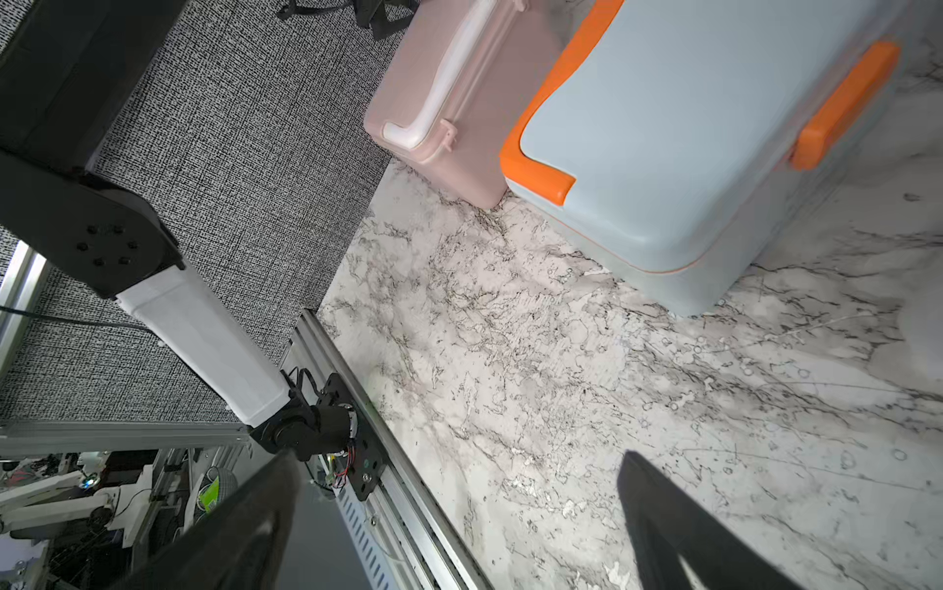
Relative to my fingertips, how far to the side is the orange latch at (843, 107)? Right: 17.4 centimetres.
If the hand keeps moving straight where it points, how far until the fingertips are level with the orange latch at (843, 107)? 10.7 centimetres.
